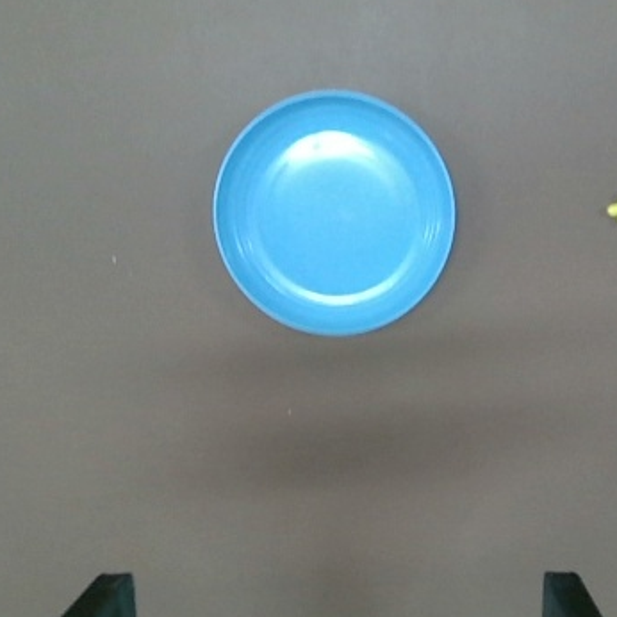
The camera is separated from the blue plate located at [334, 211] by 58.0 centimeters.
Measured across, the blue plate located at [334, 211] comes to 19.9 centimeters.
